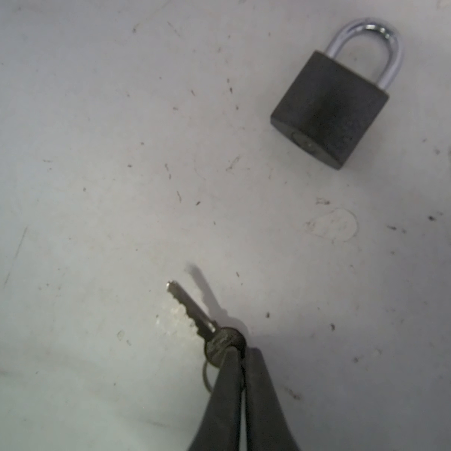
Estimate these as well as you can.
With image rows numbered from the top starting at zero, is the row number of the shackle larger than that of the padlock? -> no
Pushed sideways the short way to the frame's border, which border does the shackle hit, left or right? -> right
